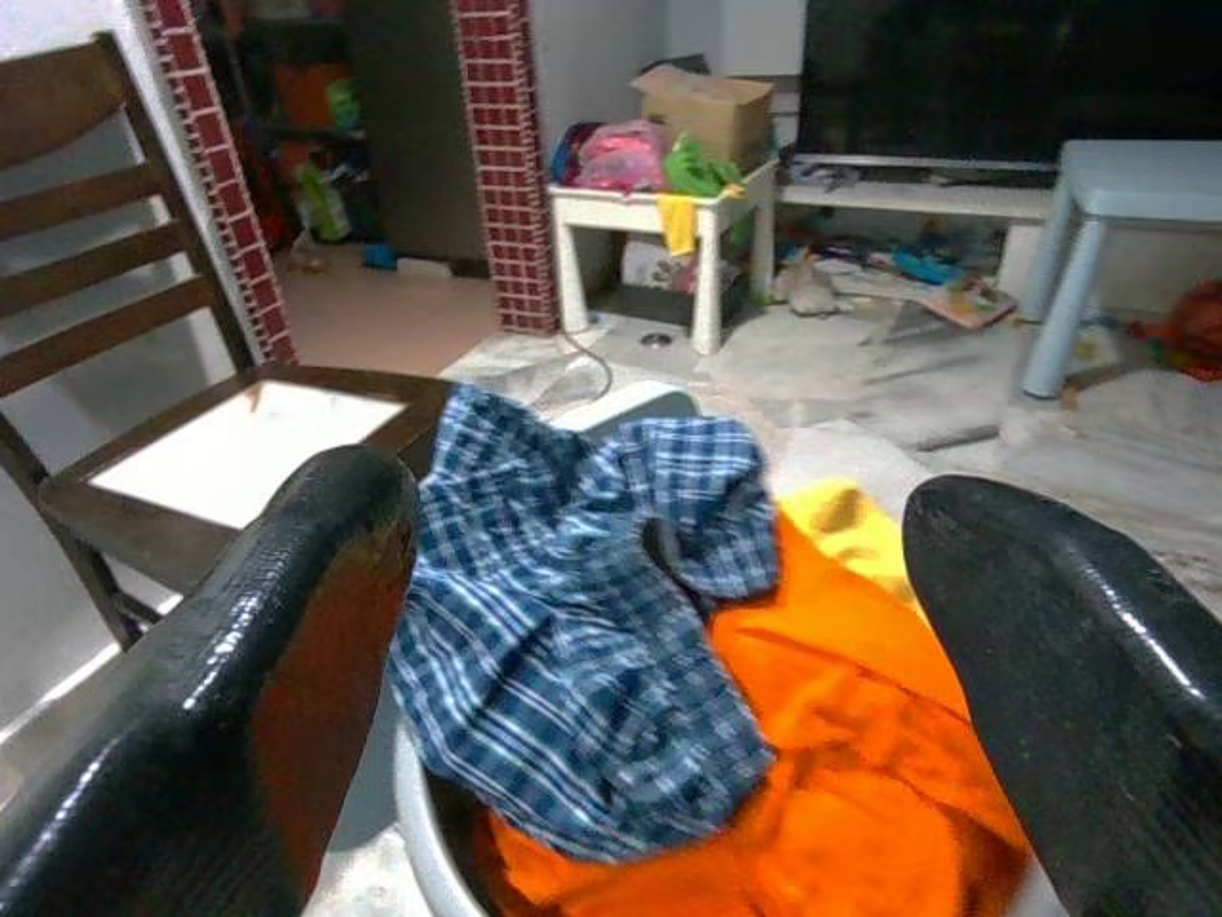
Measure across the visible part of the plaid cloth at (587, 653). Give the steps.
True size ≈ 22.8 cm
Edges: (564, 850), (614, 437)
Apparent size = √((614 - 564)² + (850 - 437)²) = 416 px
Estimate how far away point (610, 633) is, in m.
0.38
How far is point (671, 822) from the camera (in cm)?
35.5
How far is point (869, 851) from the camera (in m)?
0.36
